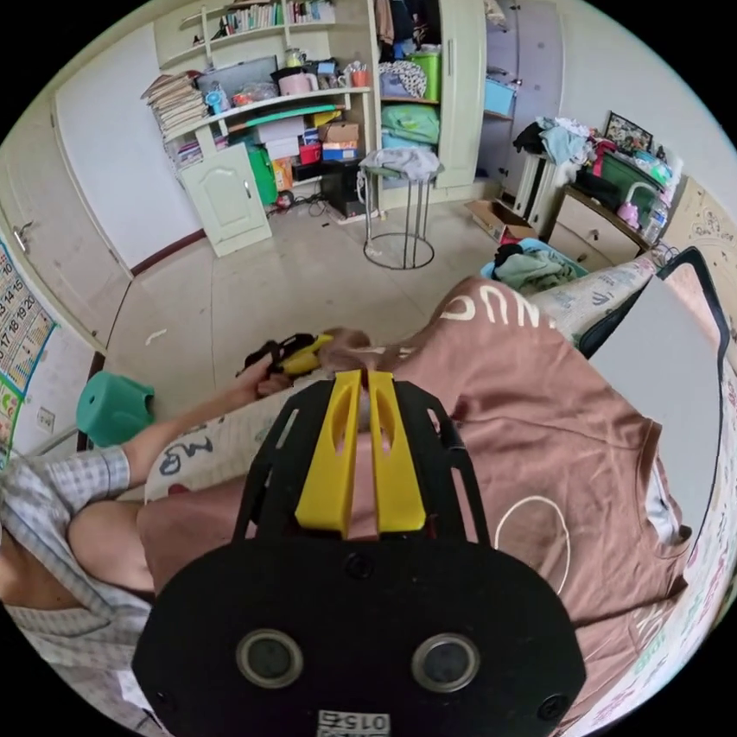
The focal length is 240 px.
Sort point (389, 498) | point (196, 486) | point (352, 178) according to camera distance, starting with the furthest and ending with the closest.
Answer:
point (352, 178)
point (196, 486)
point (389, 498)

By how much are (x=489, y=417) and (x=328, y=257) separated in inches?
55.56

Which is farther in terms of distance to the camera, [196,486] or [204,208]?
[204,208]

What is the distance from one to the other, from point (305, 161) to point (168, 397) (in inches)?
75.60

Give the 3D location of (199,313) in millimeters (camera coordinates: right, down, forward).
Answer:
(-998, -335, 1213)

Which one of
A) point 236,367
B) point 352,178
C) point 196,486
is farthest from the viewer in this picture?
point 352,178

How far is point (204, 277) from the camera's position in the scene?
1411 millimetres

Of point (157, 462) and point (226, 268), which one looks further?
point (226, 268)

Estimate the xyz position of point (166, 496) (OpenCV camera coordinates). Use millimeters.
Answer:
(-243, 153, 205)

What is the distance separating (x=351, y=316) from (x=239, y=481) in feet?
3.132

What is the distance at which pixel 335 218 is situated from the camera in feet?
5.536

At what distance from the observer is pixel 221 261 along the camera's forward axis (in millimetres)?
1502

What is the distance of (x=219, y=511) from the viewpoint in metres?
0.200

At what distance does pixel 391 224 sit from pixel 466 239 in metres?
0.546

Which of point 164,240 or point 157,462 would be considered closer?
point 157,462

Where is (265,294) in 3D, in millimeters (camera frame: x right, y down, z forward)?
(-564, -413, 1239)

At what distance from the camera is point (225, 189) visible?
1165 millimetres

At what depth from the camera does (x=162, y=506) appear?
19.8 cm

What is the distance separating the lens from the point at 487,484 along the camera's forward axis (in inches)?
8.47

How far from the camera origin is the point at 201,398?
36.02 inches

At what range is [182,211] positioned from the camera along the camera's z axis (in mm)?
1518

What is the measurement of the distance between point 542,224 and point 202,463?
6.882ft

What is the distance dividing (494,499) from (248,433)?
288mm
